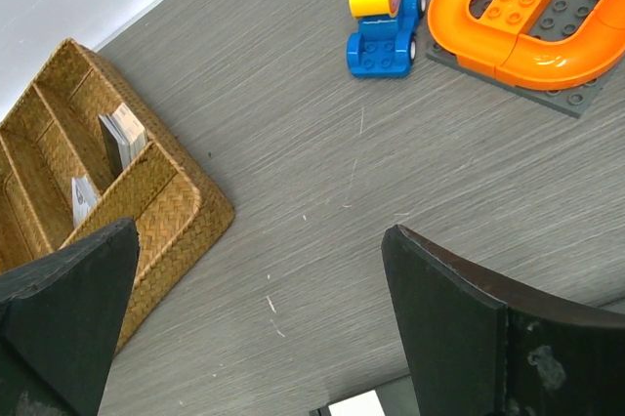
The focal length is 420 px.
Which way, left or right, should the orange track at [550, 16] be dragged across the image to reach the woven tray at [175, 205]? Left
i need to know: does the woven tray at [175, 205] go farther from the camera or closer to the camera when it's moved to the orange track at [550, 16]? Closer
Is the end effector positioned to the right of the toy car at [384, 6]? No
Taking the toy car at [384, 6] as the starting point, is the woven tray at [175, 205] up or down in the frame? Down
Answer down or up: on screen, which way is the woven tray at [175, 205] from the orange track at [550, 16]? Down
